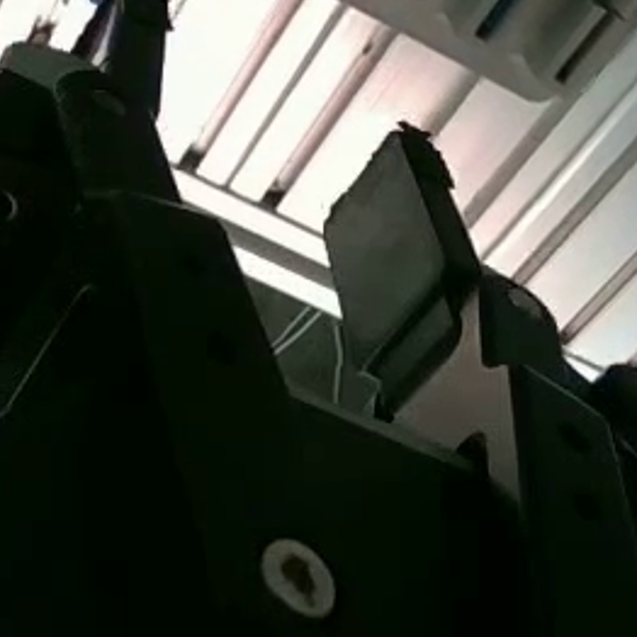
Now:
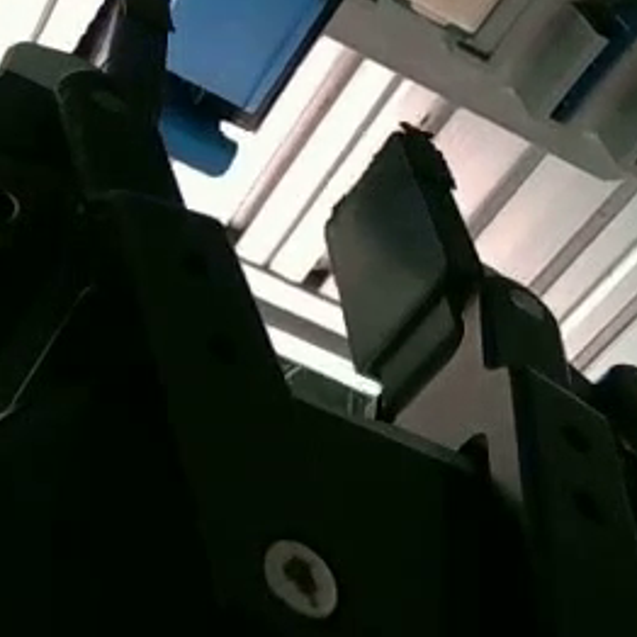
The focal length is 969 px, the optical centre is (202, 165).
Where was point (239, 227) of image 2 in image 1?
[201, 150]
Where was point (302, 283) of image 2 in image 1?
[260, 202]
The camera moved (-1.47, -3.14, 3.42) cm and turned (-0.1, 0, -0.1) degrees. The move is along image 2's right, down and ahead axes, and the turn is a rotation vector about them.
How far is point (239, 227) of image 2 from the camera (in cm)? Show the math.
Match in image 1: (201, 150)
Lens distortion: small
Corrected for the turn = (201, 150) rotated by (0.1, 0, 0.1) degrees = (201, 148)
Disparity in y = 148 - 227 = -79 px
Pixels from centre = 148 - 165 = -17 px
Depth = (focal length × move down - pixels from centre × move ahead) / disparity = (969 × (-3.14) - (-17) × 3.42) / (-79) = (-3042.66 - (-58.14)) / (-79) = -2984.52 / (-79) = 37.8 cm
